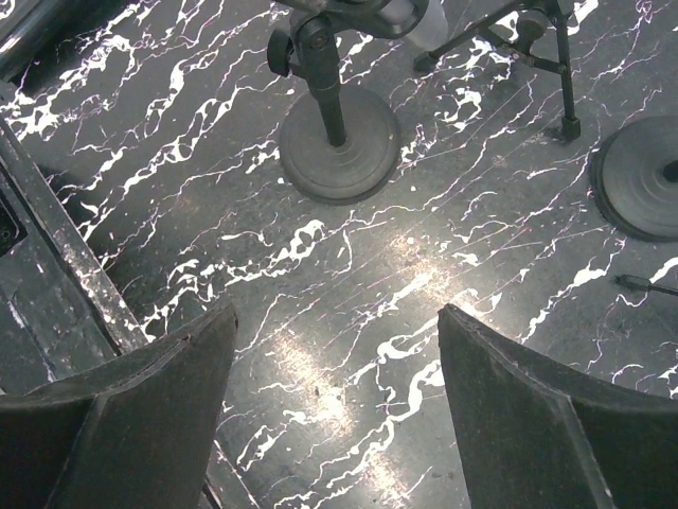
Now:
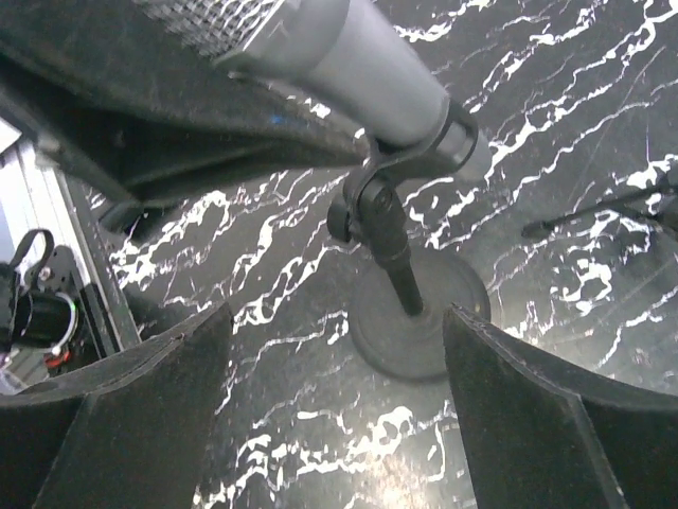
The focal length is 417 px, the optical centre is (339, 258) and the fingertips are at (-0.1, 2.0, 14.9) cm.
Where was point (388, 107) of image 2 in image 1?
out of view
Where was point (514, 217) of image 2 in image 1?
[406, 54]
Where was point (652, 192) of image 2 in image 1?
[507, 9]
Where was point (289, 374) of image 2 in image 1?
[211, 204]
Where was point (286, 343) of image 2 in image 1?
[206, 176]
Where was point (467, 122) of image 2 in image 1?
out of view
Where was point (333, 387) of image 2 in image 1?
[253, 210]
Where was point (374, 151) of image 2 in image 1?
out of view
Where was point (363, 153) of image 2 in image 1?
out of view
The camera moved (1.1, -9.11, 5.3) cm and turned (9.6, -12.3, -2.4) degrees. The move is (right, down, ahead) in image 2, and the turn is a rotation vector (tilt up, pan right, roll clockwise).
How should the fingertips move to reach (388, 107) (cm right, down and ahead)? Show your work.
Match in image 1: out of view, so can't triangulate
Depth by eye ≈ 13.7 cm
Right of the camera = (x − centre x) × depth ÷ focal length = (388 − 339) × 13.7 ÷ 417 = 1.6 cm
Down from the camera = (y − centre y) × depth ÷ focal length = (107 − 258) × 13.7 ÷ 417 = -5.0 cm
Offset = (right, down, depth) − fingertips = (1.6, -5.0, 13.7) − (-0.1, 2.0, 14.9) = (1.7, -7.0, -1.2) cm
Between the fingers? no
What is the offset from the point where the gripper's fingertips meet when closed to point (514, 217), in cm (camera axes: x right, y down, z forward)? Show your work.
Match in image 1: (406, 54)
Lens distortion: small
Corrected for the turn = (406, 54) rotated by (-9.6, 12.3, 2.4) degrees = (502, 130)
Disparity in y = 130 − 217 = -87 px
Pixels from centre = 130 − 258 = -128 px
Depth = (focal length × move down − pixels from centre × move ahead) ÷ disparity = (417 × (-9.11) − (-128) × 5.3) ÷ (-87) = (-3798.87 − (-678.4)) ÷ (-87) = -3120.47 ÷ (-87) = 35.9 cm
Right of the camera = (x − centre x) × depth ÷ focal length = (514 − 339) × 35.9 ÷ 417 = 15.1 cm
Down from the camera = (y − centre y) × depth ÷ focal length = (217 − 258) × 35.9 ÷ 417 = -3.5 cm
Offset = (right, down, depth) − fingertips = (15.1, -3.5, 35.9) − (-0.1, 2.0, 14.9) = (15.2, -5.5, 21.0) cm
Between the fingers? no
